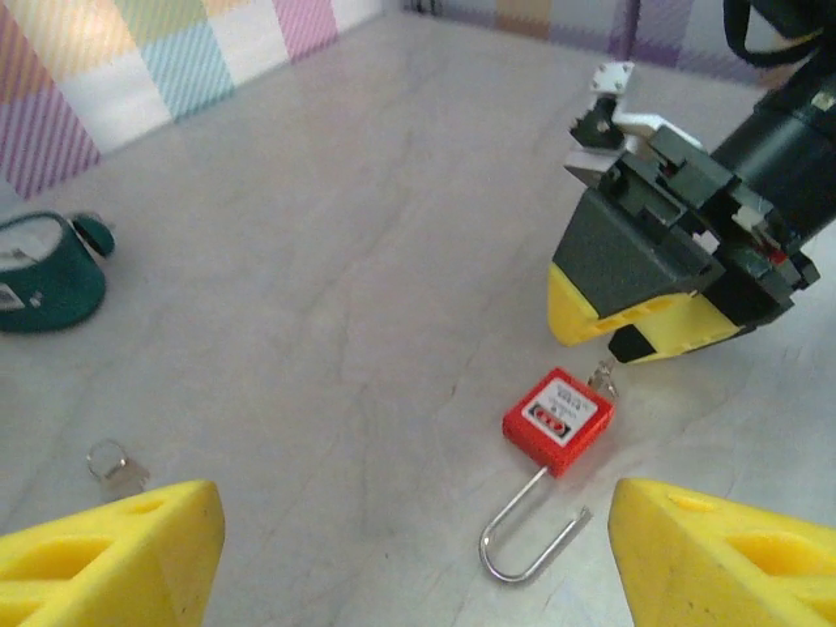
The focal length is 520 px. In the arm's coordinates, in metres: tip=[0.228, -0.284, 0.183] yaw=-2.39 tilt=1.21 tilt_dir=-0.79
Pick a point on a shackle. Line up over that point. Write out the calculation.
Shackle: at (529, 541)
Spot straight below the gripper: below the picture
Gap right in the picture ≈ 0.041 m
Gap up in the picture ≈ 0.051 m
Picture right, in the arm's axes = (cos(yaw), sin(yaw)) = (cos(-2.39), sin(-2.39)) = (-0.731, -0.683)
Picture up, in the arm's axes = (-sin(yaw), cos(yaw)) = (0.683, -0.731)
Move = gap right * picture right + gap up * picture up = 0.041 * (-0.731, -0.683) + 0.051 * (0.683, -0.731) = (0.005, -0.065) m
New position = tip + move = (0.228, -0.284) + (0.005, -0.065) = (0.233, -0.349) m
Length of the move = sqrt(0.005^2 + (-0.065)^2) = 0.065 m
Lined up before moving (within 0.02 m)? 0.065 >= 0.02, so no
